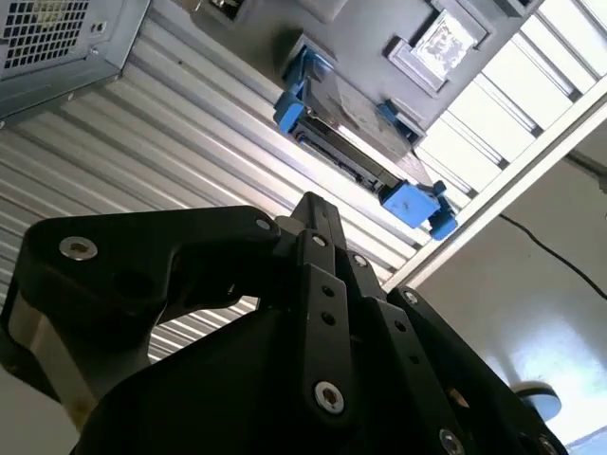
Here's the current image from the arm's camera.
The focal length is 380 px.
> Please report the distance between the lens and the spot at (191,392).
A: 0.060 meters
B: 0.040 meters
A: 0.060 meters
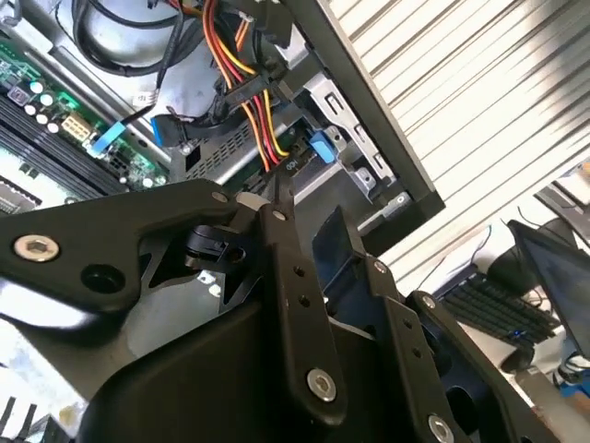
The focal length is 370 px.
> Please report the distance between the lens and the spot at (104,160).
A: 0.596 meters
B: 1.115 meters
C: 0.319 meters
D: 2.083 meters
C: 0.319 meters
